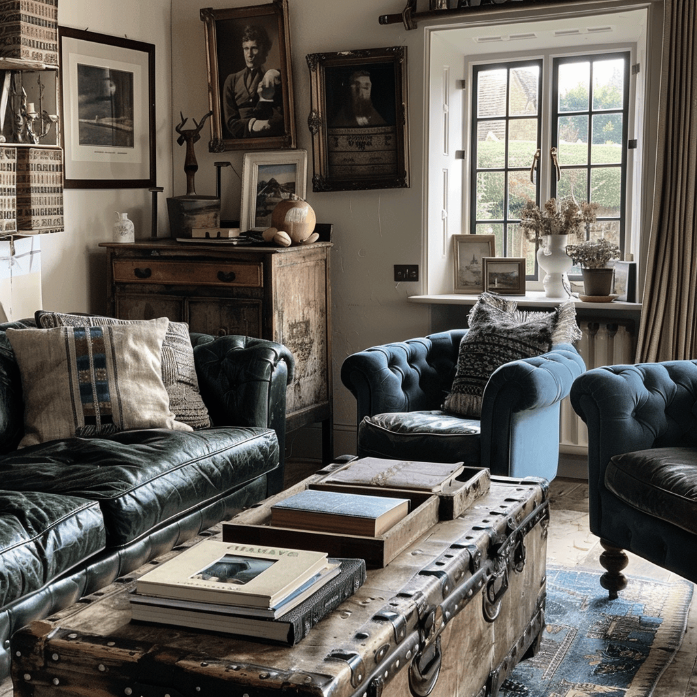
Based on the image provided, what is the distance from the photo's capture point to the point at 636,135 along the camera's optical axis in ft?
14.4

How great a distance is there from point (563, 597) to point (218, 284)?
6.98 ft

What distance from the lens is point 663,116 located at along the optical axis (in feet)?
12.7

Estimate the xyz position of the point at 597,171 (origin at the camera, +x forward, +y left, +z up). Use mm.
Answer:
(4512, -1270, 905)

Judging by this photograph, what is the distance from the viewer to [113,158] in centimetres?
448

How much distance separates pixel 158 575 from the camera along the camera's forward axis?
153cm

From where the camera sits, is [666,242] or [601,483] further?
[666,242]

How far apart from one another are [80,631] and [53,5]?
2.98 m

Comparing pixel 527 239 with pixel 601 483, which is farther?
pixel 527 239

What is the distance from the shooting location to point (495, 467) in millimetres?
3080

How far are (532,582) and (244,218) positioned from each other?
9.52 feet

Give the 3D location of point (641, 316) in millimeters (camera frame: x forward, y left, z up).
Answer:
(4004, -1327, 143)

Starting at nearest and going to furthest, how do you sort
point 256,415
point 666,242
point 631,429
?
point 631,429
point 256,415
point 666,242

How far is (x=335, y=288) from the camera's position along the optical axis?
466cm

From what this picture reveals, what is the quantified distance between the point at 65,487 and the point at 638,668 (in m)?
1.64

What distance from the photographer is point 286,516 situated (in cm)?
189

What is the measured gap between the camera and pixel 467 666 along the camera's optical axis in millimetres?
1861

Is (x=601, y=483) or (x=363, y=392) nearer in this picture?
(x=601, y=483)

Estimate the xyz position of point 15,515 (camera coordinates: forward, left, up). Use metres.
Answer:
(2.19, 0.83, -0.41)

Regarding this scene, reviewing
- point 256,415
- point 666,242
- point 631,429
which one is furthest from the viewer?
point 666,242

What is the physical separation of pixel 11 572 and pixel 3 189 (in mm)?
1913

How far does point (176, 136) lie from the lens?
16.1 feet

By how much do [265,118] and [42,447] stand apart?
2.44 meters
